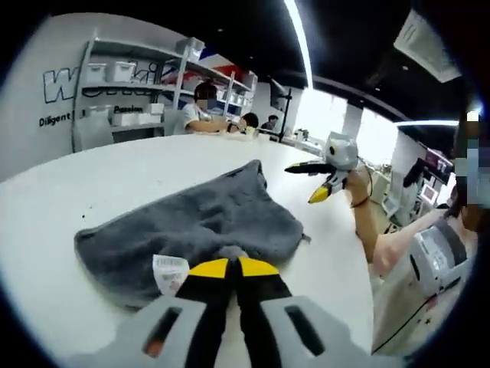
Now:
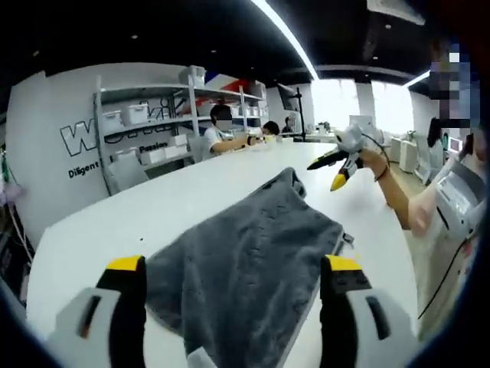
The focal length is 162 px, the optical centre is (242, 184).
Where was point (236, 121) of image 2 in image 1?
[217, 104]
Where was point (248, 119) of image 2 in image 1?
[230, 106]
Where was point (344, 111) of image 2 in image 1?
[327, 125]
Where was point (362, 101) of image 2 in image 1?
[348, 122]
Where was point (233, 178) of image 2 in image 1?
[198, 162]
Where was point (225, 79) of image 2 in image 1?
[221, 60]
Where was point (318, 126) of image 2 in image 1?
[296, 132]
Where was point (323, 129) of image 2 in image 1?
[301, 135]
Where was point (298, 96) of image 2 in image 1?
[288, 97]
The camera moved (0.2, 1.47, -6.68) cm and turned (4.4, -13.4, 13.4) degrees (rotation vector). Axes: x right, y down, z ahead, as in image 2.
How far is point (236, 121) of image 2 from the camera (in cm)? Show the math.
In image 1: (217, 104)
Lens distortion: too large to triangulate
Depth ≈ 378.8 cm
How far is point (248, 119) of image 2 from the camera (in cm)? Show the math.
In image 1: (230, 106)
Lens distortion: too large to triangulate
Depth ≈ 428.9 cm
